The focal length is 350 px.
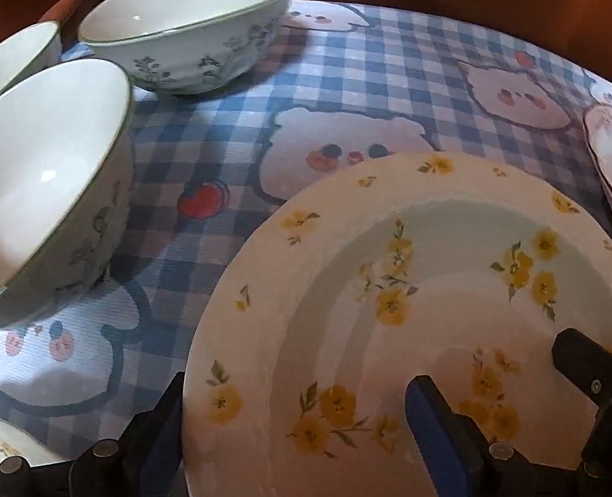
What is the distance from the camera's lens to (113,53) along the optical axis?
133 millimetres

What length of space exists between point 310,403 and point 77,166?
0.138 metres

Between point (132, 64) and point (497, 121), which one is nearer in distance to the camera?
point (132, 64)

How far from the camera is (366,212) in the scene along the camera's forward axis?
12.2 centimetres

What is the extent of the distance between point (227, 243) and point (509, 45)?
322mm

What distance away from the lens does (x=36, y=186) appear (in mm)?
133

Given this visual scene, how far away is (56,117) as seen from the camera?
124 mm

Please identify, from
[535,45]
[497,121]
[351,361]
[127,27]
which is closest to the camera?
[351,361]

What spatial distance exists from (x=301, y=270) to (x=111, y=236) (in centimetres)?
6.6

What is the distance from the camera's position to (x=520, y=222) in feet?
0.416

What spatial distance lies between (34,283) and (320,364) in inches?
3.72

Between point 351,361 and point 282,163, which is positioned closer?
point 351,361

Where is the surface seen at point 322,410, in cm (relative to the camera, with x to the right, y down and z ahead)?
(0.6, 5.4, 11.0)

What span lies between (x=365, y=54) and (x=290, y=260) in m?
0.198

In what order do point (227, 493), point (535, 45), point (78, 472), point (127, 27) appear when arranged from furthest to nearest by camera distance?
point (535, 45) > point (127, 27) > point (227, 493) > point (78, 472)

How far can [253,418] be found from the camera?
0.090 meters

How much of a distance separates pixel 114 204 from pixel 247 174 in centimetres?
8.3

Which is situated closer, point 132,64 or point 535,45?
point 132,64

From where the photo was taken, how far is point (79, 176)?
13.1 cm

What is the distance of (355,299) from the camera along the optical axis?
0.125m

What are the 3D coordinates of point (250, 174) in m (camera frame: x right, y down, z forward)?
(-0.028, -0.037, 0.174)

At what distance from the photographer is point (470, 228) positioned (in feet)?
0.430

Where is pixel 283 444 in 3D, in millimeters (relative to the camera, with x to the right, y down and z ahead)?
(-7, 58, 93)
